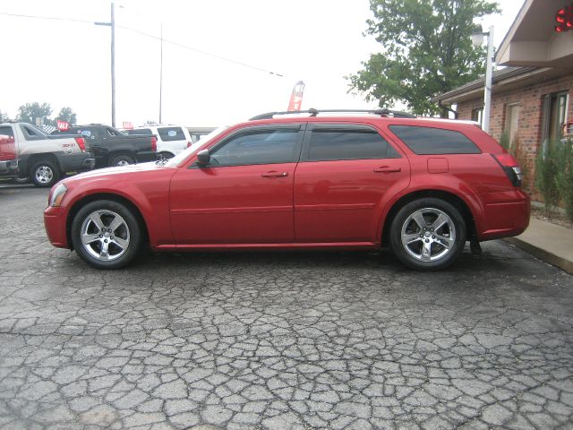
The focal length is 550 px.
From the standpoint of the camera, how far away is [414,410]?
2867 mm

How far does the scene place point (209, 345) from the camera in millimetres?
3738

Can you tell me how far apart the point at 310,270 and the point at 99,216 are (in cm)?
230

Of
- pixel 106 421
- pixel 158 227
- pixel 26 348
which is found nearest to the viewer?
pixel 106 421

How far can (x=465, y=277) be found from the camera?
5.53 m

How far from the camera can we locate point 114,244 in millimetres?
5820

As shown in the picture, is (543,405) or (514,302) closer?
(543,405)

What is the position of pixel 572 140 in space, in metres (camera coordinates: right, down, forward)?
(4.44, -1.16, 8.48)

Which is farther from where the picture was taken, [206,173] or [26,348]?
[206,173]

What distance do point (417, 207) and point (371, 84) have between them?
77.9ft

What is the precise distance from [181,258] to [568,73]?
345 inches

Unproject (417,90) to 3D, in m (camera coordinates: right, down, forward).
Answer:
(6.62, -6.26, 27.58)

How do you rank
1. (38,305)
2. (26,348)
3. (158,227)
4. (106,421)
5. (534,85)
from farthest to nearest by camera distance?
(534,85) > (158,227) > (38,305) > (26,348) > (106,421)

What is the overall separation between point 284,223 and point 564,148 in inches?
208

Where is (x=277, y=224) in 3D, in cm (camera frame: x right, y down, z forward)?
(-9, 10, 567)

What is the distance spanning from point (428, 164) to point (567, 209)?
3.67 meters

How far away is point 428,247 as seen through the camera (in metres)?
5.64

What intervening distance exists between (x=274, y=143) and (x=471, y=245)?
2393 mm

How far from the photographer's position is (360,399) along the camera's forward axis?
299cm

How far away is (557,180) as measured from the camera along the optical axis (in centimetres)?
841

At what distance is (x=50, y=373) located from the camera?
10.9ft

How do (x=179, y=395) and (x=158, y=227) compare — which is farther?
(x=158, y=227)

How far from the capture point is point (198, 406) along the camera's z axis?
2918 millimetres
